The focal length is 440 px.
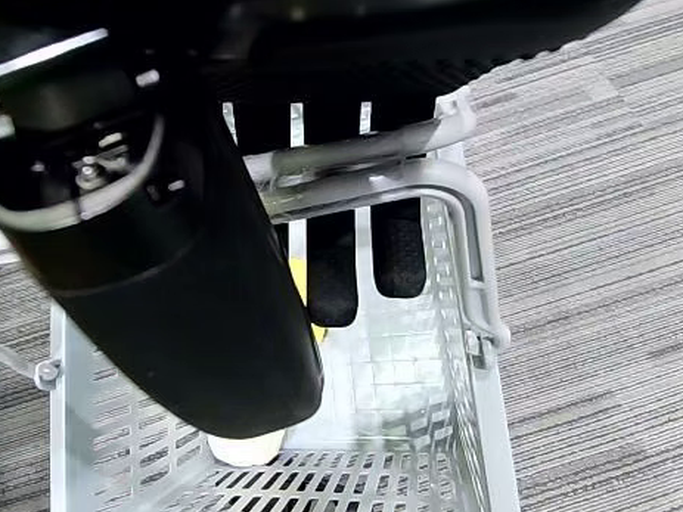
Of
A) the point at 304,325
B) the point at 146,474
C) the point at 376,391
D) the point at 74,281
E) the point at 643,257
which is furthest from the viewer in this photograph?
the point at 643,257

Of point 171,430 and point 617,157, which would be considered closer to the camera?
point 171,430

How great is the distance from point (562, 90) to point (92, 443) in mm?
803

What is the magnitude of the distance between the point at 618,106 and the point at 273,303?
82.8 centimetres

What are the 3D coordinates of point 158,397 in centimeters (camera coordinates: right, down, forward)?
(-3.5, 2.7, 8.4)

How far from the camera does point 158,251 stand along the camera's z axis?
0.191ft

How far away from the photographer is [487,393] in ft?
0.771

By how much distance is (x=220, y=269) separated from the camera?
66mm

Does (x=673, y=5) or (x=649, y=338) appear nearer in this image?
(x=649, y=338)

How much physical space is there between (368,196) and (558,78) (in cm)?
78.9

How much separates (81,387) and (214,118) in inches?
12.28

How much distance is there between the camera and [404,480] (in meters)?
0.386

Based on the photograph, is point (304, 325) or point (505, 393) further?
point (505, 393)

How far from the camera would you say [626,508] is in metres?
0.548

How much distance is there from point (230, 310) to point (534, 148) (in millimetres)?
736

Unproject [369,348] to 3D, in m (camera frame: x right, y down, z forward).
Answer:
(0.030, 0.104, 0.509)

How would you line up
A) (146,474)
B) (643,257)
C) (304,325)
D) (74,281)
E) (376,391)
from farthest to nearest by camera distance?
(643,257), (376,391), (146,474), (304,325), (74,281)

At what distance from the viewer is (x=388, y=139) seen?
100mm

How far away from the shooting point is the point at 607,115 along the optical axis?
28.65 inches

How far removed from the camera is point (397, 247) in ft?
0.417

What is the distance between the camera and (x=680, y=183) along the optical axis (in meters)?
0.682

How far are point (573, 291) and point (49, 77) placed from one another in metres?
0.682

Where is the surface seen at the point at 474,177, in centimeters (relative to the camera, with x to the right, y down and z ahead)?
(3.3, -2.0, 11.6)
